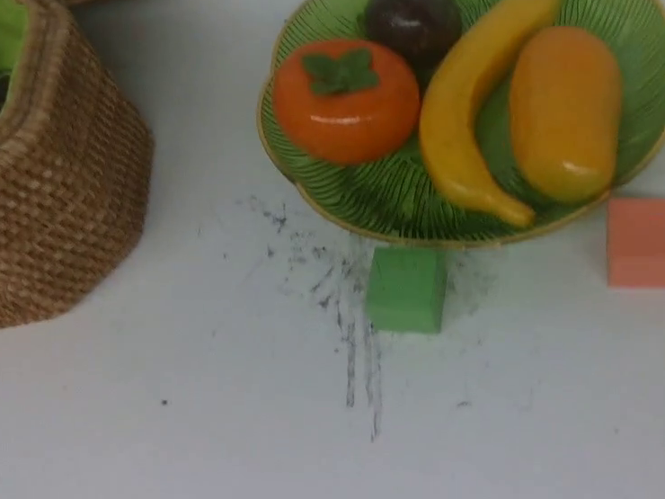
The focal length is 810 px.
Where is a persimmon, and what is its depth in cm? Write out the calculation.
Pixel: (342, 102)
Opposite edges: (272, 102), (420, 102)
Size in pixels = 420 - 272 = 148 px
Actual size ~ 8.5 cm
Depth = focal length * actual size / size in pixels = 810 * 8.5 / 148 = 46.5 cm
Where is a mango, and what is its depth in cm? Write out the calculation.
Pixel: (563, 112)
Opposite edges: (509, 110), (620, 118)
Size in pixels = sqrt((620 - 509)**2 + (118 - 110)**2) = 111 px
Actual size ~ 6.1 cm
Depth = focal length * actual size / size in pixels = 810 * 6.1 / 111 = 44.5 cm
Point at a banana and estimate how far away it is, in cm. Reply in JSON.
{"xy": [467, 97], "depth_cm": 47.9}
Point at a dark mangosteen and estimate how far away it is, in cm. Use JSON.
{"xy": [412, 18], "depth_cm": 49.8}
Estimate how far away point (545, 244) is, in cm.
45.9
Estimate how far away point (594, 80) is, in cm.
44.1
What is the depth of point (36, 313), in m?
0.47
